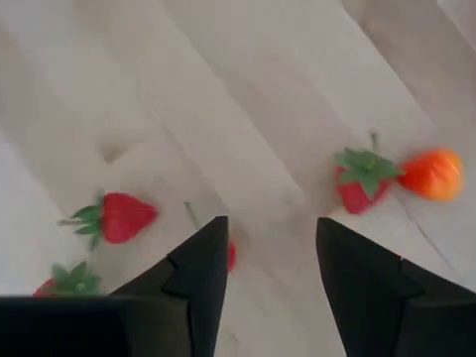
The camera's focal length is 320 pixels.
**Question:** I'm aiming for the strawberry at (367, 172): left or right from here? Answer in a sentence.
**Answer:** To line up with the strawberry at (367, 172), the gripper must shift right.

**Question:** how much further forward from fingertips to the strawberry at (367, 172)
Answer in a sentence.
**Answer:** Along where the gripper points, the separation between its tips and the strawberry at (367, 172) is 8.2 cm.

